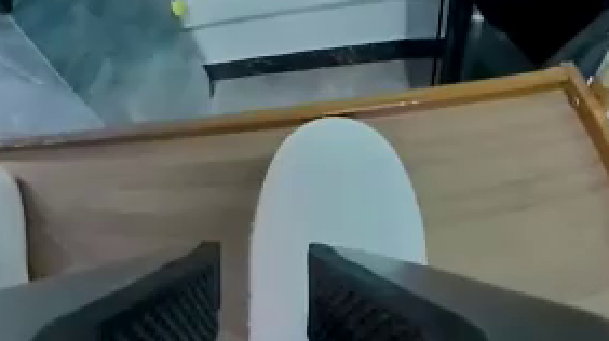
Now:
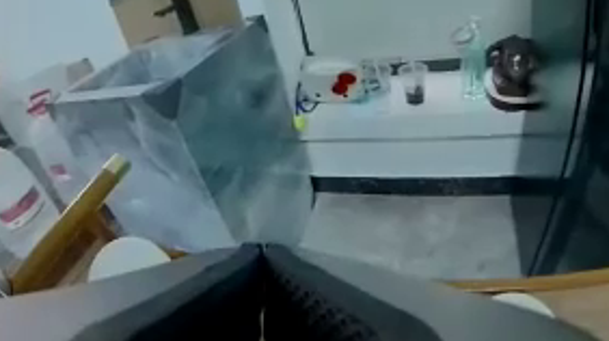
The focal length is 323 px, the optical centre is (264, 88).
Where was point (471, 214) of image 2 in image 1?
[367, 82]
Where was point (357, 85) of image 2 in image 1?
out of view
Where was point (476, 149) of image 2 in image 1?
[364, 14]
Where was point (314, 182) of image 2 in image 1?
[208, 70]
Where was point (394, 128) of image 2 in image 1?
[278, 1]
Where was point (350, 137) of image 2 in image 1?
[236, 16]
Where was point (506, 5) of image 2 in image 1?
out of view
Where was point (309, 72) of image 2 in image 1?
out of view
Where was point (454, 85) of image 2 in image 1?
out of view
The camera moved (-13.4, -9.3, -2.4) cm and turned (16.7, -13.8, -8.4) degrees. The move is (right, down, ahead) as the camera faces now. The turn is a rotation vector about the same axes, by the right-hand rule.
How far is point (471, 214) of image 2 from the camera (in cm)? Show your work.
Match in image 1: (367, 82)
Lens distortion: too large to triangulate
Depth by eye ≈ 100.4 cm
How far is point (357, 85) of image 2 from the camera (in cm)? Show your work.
Match in image 1: out of view, so can't triangulate
Depth by eye ≈ 111.5 cm
